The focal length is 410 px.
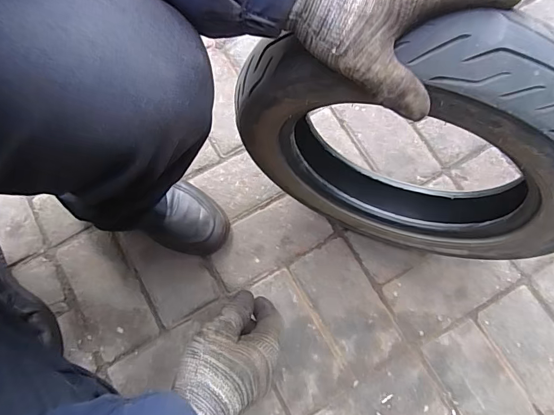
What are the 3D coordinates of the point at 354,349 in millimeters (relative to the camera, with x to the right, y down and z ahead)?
(113, 206, 587)

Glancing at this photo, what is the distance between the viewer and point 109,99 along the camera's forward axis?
0.23 m

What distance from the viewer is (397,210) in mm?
556

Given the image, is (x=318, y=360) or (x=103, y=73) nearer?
(x=103, y=73)

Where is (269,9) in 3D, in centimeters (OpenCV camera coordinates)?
(-0.5, -12.3, 25.9)

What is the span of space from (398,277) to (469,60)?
1.347 feet

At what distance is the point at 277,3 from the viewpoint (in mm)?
256

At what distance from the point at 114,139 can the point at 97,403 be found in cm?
19.7

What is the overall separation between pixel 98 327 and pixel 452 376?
0.52 m

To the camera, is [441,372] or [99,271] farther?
[99,271]

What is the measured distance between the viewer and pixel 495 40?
0.852 feet

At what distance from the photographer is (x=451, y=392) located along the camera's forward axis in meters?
0.57

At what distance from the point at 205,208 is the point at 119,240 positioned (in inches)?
5.92

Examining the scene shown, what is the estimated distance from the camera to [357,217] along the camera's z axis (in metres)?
0.57

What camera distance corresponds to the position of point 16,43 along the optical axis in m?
0.22

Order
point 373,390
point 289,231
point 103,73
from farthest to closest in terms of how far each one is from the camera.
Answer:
point 289,231 → point 373,390 → point 103,73

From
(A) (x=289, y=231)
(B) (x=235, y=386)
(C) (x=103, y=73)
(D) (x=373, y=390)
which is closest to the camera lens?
(C) (x=103, y=73)

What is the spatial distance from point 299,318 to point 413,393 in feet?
0.62

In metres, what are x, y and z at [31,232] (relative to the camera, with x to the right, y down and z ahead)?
(-0.387, 0.040, 0.663)

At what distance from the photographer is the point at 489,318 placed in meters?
0.59

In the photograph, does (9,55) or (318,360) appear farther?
(318,360)

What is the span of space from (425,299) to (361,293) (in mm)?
96

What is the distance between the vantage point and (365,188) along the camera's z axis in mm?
571
